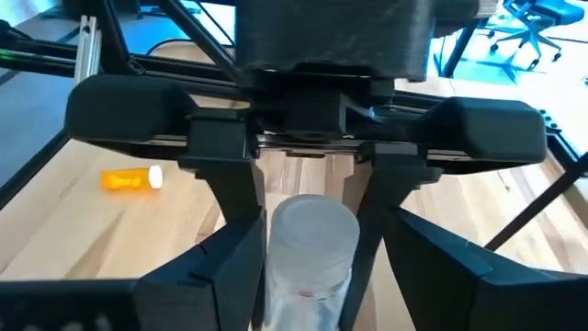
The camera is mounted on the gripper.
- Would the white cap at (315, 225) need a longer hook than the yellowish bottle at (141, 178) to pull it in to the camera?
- no
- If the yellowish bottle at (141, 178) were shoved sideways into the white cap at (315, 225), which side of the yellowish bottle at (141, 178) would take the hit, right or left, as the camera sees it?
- right
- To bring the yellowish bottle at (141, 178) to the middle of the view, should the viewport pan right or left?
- left
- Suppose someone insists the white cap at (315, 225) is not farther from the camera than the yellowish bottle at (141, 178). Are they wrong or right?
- right
